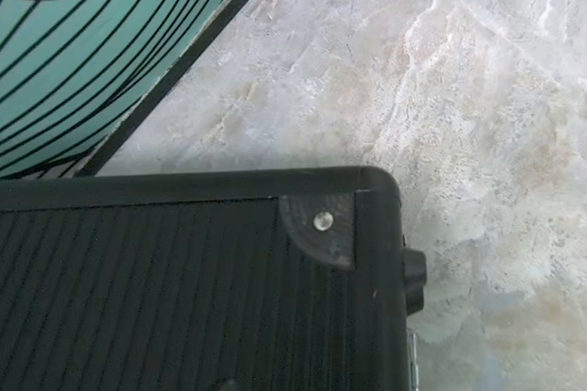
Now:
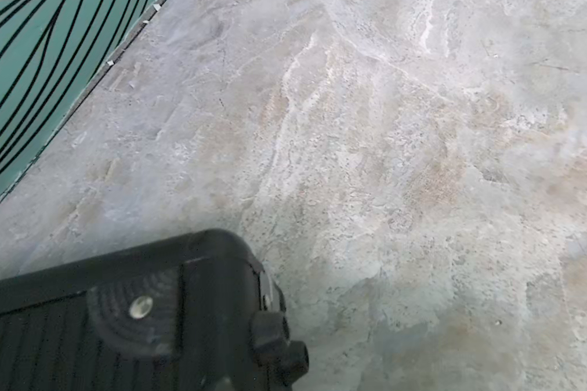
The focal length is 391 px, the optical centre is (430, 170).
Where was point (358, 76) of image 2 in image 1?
[475, 46]
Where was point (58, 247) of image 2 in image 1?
[203, 152]
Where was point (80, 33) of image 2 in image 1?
out of view
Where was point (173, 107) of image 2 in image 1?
[304, 44]
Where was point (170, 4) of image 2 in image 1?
out of view
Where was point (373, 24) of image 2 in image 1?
out of view
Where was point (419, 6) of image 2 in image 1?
out of view
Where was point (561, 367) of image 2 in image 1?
out of view
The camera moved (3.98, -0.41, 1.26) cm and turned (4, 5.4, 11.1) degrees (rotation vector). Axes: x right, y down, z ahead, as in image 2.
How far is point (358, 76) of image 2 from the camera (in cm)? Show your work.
In image 1: (475, 46)
Lens distortion: small, but non-square pixels can throw off triangulation
Estimated depth ≈ 26.0 cm
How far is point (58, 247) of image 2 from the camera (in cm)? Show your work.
In image 1: (203, 152)
Lens distortion: small
Corrected for the turn = (203, 152) rotated by (-4, -5.4, -11.1) degrees = (154, 230)
Shift in x = 154 - 58 = 96 px
Pixels from centre = 154 - 430 = -276 px
Depth = (focal length * move right - pixels from centre * move ahead) / shift = (391 * 3.98 - (-276) * 1.26) / 96 = (1556.18 - (-347.76)) / 96 = 1903.94 / 96 = 19.8 cm
